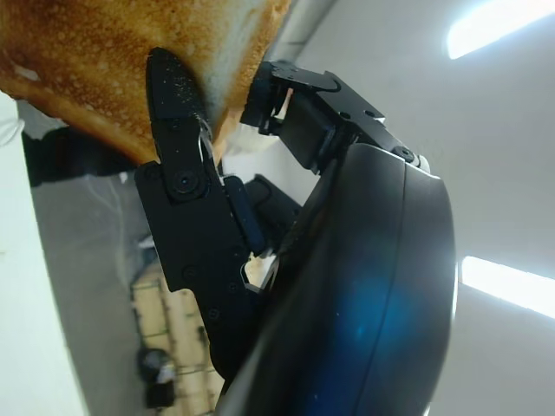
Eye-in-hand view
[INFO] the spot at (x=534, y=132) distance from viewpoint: 2.01 metres
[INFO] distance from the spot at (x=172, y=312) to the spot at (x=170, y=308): 0.05 metres
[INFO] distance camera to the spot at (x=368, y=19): 3.65 metres
